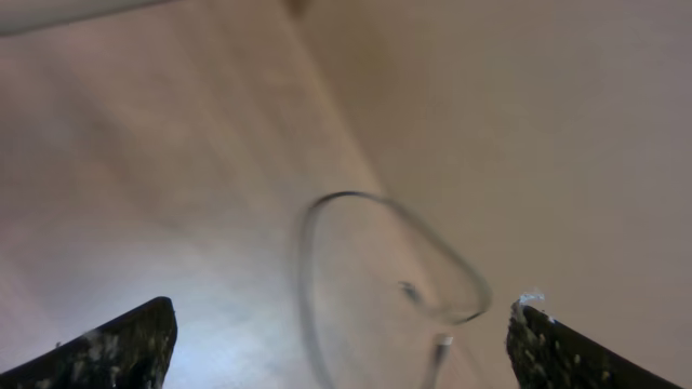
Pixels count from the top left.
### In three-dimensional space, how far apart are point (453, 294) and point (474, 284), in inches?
That's roughly 2.0in.

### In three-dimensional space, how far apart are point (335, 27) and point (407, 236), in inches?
That's roughly 11.7in.

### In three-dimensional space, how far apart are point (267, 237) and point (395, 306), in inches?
That's roughly 8.2in.

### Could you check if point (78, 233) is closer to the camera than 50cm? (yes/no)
yes

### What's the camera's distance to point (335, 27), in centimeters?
43.1cm.

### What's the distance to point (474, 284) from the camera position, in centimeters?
Around 48.7cm.

